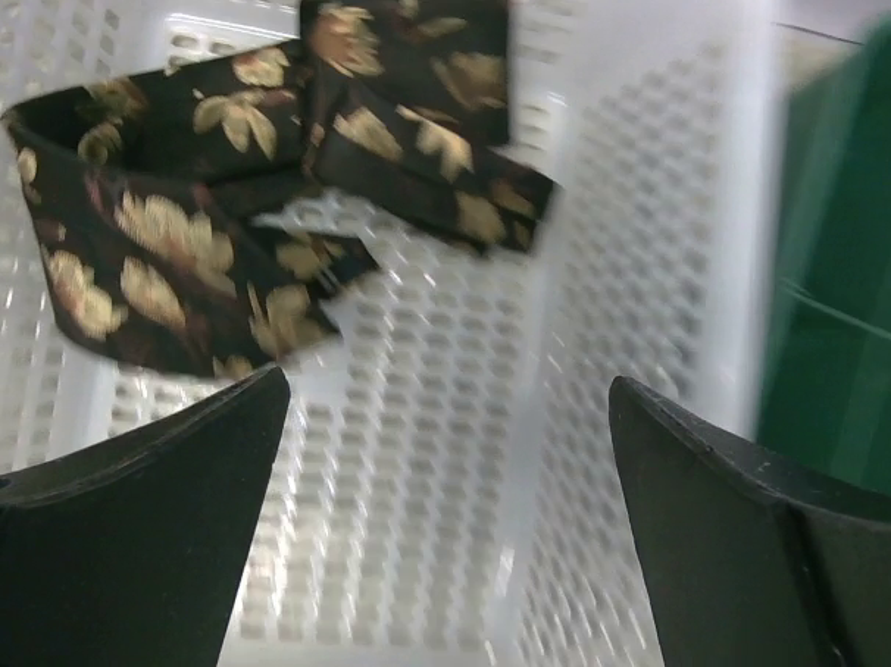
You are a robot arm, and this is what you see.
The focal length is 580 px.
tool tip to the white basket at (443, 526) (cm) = 13
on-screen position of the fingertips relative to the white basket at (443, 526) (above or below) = above
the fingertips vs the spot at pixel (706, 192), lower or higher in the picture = lower
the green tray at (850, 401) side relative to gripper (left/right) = right
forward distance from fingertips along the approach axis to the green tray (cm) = 4
